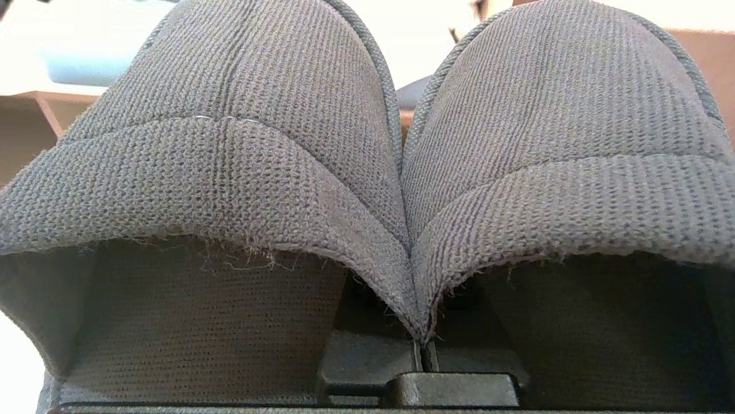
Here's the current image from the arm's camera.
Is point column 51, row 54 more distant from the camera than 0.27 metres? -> yes
